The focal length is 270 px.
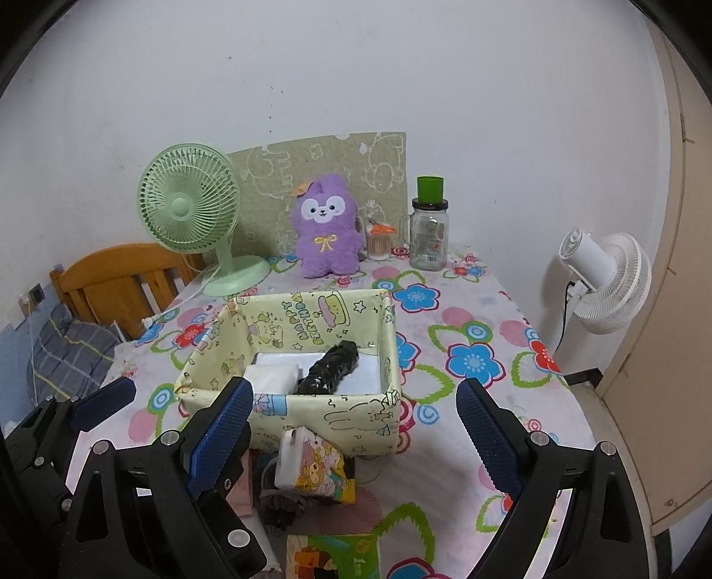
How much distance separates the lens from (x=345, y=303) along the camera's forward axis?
31.5cm

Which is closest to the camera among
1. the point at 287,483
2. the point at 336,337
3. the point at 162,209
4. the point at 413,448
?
the point at 287,483

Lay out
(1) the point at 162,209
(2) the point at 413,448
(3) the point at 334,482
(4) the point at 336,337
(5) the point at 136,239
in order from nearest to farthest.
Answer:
(3) the point at 334,482, (2) the point at 413,448, (4) the point at 336,337, (1) the point at 162,209, (5) the point at 136,239

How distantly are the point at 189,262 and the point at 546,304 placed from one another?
43.19 inches

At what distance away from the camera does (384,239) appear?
0.579m

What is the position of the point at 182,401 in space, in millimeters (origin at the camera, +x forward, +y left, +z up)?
(194, 148, -83)

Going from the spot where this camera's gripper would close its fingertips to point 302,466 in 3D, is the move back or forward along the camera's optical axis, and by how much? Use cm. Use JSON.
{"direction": "forward", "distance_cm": 4.1}

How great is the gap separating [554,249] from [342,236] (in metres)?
0.627

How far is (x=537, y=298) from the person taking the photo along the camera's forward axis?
73.4cm

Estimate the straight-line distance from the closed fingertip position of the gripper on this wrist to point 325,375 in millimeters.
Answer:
151

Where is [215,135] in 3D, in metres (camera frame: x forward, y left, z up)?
(0.508, 0.336, 0.411)

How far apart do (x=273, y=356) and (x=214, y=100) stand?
609 millimetres

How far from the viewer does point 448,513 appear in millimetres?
179

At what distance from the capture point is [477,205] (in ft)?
1.964

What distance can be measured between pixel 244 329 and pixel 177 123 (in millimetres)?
600

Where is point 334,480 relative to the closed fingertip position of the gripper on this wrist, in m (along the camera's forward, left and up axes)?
(0.056, 0.016, -0.103)

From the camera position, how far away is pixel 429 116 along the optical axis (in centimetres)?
49.0

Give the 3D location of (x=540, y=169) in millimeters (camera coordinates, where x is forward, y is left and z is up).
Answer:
(525, -484, 351)

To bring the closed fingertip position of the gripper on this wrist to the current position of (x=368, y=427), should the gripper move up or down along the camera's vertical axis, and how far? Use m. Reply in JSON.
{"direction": "down", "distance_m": 0.061}

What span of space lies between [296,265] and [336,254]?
0.443ft

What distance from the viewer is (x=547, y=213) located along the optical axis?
58.7cm

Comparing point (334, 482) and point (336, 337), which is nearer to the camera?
point (334, 482)

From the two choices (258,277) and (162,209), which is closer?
(162,209)

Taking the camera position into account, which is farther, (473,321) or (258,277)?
(258,277)

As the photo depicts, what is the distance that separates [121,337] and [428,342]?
1070 mm

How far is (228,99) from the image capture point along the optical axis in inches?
18.10

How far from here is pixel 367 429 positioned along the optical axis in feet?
0.671
